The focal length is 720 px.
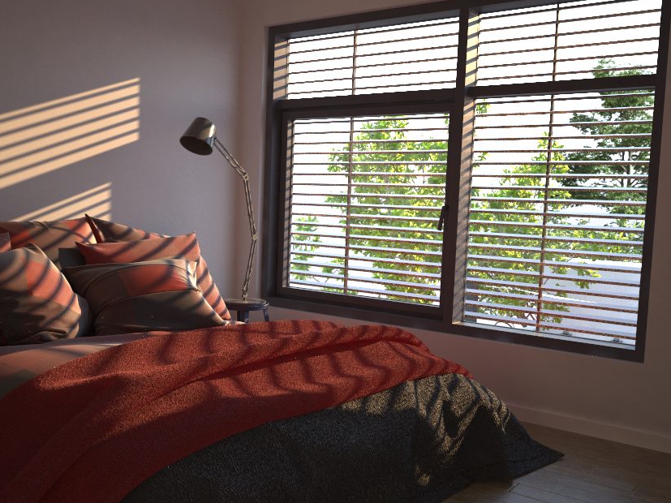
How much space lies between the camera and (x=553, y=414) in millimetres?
3800

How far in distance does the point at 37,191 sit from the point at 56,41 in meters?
0.82

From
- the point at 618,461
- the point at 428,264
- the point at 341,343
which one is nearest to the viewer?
the point at 341,343

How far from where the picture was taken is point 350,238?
189 inches

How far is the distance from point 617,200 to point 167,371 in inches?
103

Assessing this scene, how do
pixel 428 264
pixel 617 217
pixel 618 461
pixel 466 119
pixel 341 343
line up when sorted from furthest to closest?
pixel 428 264
pixel 466 119
pixel 617 217
pixel 618 461
pixel 341 343

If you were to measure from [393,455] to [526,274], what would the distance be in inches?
73.1

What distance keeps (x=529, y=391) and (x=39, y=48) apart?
127 inches

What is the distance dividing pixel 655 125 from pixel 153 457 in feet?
9.41

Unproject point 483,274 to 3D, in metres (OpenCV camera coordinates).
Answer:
(0.88, 0.14, 4.23)

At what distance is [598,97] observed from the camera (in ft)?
12.5

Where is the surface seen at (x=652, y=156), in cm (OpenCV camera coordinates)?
(157, -47, 353)

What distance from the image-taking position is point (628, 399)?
11.7 feet

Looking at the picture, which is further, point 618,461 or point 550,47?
point 550,47

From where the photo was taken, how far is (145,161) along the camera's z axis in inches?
177

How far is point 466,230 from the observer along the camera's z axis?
14.1 feet

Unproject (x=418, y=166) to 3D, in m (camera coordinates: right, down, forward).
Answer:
(0.52, -0.53, 4.48)

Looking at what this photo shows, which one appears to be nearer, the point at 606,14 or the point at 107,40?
the point at 606,14

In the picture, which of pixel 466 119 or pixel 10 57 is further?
pixel 466 119

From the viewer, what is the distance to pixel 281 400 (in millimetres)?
2291

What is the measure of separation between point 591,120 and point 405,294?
1.53 m

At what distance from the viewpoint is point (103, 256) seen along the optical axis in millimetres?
3694

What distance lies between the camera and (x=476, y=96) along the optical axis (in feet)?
13.6
